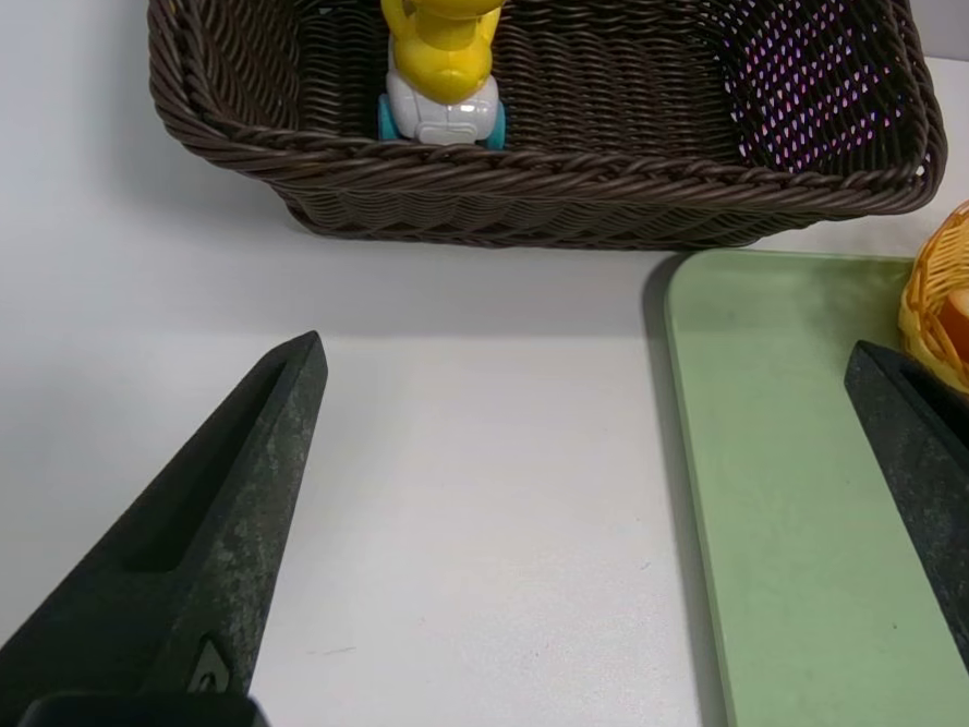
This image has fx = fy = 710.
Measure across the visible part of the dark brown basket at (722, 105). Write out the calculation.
True size ≈ 29.1 cm
Edges: (161, 116), (940, 116)
Size in the image = 940 - 161 = 779 px
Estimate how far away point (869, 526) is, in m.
0.321
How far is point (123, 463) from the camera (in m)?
0.273
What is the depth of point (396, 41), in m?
0.294
